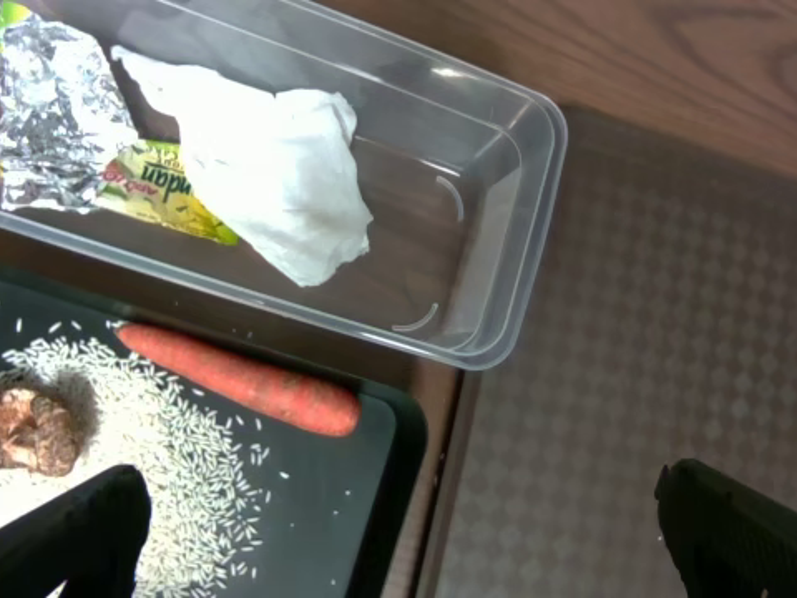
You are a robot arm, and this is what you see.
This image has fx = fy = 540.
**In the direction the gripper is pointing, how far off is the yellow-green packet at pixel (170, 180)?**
22.6 cm

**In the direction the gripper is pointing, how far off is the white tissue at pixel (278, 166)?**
22.1 cm

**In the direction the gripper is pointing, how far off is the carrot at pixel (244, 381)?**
16.4 cm

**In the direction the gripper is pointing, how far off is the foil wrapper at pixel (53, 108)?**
22.5 cm

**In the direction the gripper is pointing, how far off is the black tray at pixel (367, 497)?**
15.7 cm

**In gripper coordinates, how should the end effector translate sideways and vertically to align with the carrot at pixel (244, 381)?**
left: 8.4 cm, down: 9.1 cm

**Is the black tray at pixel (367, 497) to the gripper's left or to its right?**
left

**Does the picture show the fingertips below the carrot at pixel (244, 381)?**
yes

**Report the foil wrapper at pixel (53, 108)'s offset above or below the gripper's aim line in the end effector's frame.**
up: 3.9 cm

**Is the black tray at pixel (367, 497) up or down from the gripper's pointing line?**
down

